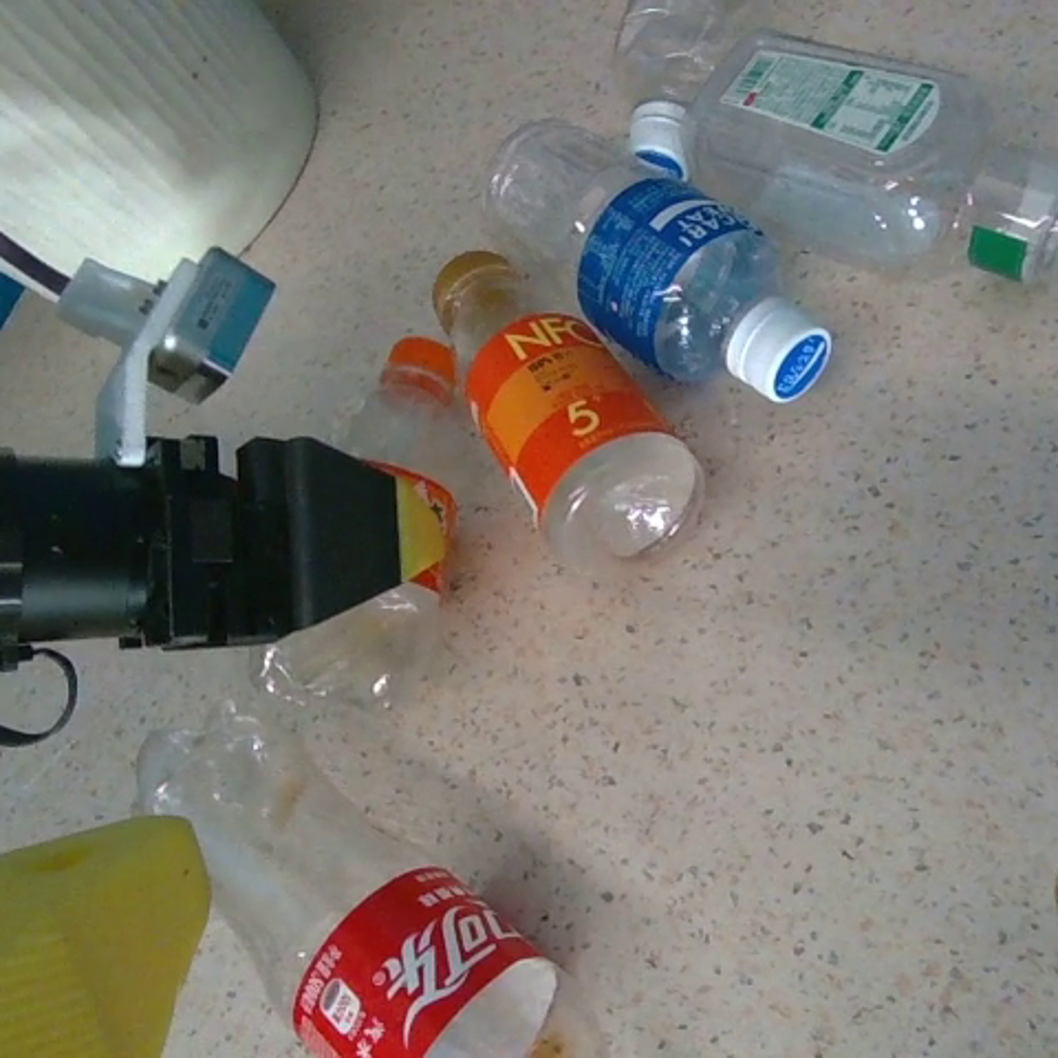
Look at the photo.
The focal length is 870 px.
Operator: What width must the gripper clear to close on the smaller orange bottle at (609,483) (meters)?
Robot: around 0.052 m
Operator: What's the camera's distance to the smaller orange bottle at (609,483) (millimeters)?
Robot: around 281 mm
